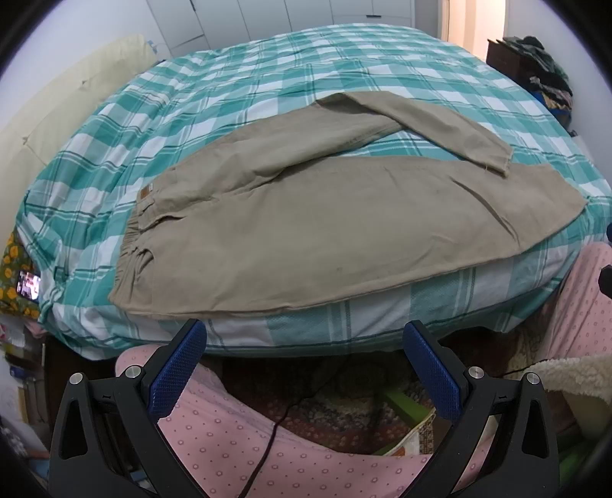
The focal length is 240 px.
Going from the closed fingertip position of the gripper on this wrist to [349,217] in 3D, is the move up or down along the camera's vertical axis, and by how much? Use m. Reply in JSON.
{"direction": "up", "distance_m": 0.083}

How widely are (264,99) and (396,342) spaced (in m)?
0.648

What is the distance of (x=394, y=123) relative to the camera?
39.5 centimetres

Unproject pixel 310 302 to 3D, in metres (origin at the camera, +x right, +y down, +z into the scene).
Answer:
(0.009, 0.054, 0.258)

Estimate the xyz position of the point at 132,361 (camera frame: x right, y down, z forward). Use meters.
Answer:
(-0.232, 0.148, 0.235)

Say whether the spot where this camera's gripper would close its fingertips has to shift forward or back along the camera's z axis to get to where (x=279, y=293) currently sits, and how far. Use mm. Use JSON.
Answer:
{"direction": "forward", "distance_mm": 138}

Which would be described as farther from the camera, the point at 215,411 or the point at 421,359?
the point at 215,411

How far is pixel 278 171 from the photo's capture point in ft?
1.250

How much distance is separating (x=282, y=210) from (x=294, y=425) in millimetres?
636

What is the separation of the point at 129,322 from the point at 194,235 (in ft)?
0.677

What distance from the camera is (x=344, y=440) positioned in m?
0.538

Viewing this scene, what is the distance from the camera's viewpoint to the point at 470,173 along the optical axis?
0.310 m

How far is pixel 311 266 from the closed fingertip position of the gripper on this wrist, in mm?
148

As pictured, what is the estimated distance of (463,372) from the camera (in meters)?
0.063

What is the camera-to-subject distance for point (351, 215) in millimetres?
314

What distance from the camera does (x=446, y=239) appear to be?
25.2cm

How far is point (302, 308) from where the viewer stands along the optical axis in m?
0.261

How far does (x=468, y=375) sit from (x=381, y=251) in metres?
0.215

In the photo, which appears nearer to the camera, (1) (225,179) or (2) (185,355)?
(2) (185,355)

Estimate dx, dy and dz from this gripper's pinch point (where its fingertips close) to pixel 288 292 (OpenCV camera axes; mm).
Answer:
(-15, 10, 137)

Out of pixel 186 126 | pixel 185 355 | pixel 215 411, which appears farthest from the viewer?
pixel 186 126

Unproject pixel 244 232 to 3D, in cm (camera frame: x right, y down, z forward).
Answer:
(-8.4, -3.0, 33.2)

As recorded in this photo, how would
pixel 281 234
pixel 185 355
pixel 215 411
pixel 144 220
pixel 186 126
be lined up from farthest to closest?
pixel 186 126 > pixel 144 220 > pixel 281 234 > pixel 215 411 > pixel 185 355

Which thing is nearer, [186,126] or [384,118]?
[384,118]

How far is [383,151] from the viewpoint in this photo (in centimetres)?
37.8

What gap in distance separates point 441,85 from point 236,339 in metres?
0.824

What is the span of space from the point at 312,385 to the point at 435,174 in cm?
64.2
